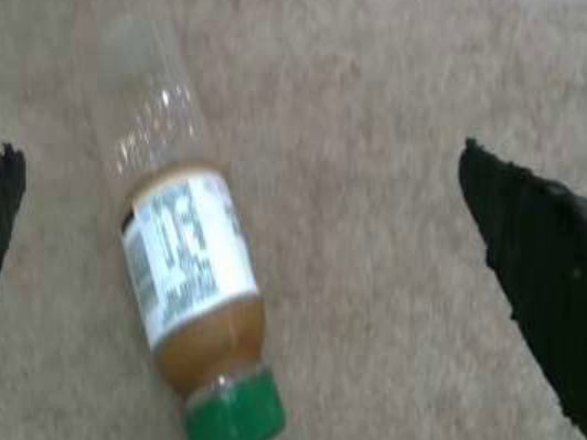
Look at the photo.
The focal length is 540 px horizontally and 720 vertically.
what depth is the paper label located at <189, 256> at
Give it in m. I'd estimate 0.225 meters.
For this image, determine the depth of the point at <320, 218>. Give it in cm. Approximately 30.5 centimeters.
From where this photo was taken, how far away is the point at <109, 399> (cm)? It's about 23.6 centimeters away.
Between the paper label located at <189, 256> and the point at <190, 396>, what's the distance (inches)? The distance is about 1.7 inches.
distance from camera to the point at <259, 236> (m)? The depth is 0.290 meters.
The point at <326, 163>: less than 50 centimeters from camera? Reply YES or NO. YES
